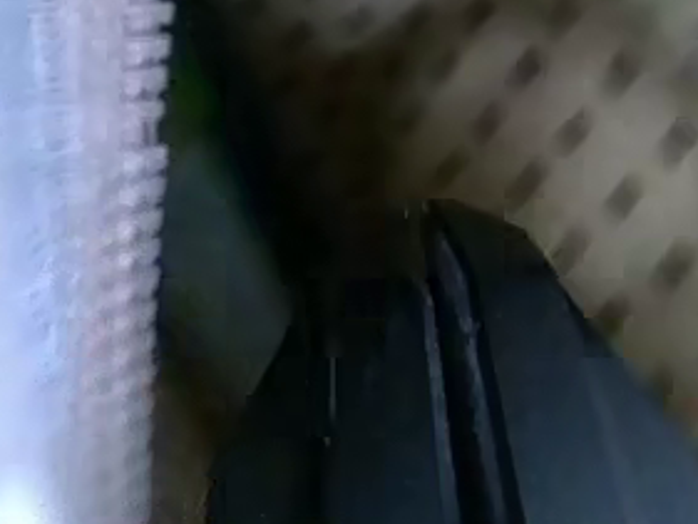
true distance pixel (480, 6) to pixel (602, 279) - 0.03m
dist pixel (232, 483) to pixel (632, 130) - 0.05m
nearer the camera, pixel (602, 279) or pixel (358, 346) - pixel (358, 346)
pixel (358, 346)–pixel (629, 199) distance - 0.03m
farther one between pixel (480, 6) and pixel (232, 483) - pixel (480, 6)
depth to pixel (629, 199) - 0.09m
